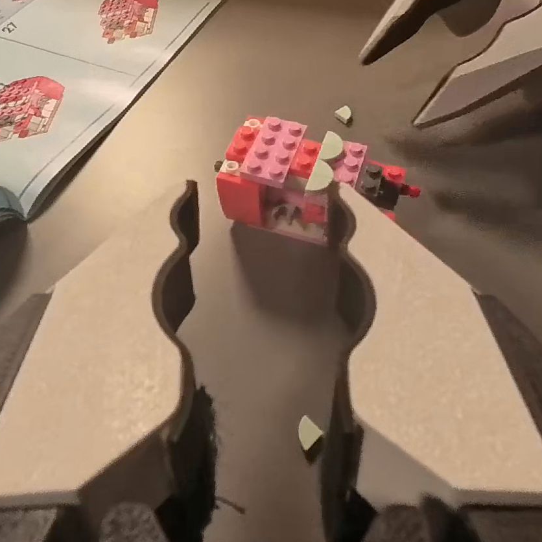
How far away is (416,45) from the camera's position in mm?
293

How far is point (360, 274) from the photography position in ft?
0.329

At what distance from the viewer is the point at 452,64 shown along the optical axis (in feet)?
0.930

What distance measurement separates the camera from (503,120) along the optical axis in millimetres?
259

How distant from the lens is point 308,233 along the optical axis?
0.203 meters

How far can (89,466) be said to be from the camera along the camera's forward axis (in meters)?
0.067

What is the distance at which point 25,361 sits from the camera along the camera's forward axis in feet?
0.266

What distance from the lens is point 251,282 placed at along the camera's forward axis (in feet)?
0.660

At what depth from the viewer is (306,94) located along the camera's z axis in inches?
10.42
